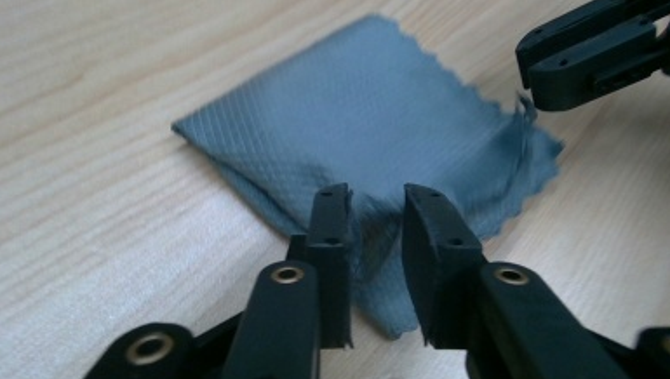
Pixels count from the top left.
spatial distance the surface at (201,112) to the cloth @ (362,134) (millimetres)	67
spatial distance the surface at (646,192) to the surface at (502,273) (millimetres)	163
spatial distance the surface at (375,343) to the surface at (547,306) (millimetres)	76
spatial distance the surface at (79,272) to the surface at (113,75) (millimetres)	90
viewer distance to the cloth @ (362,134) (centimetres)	16.4
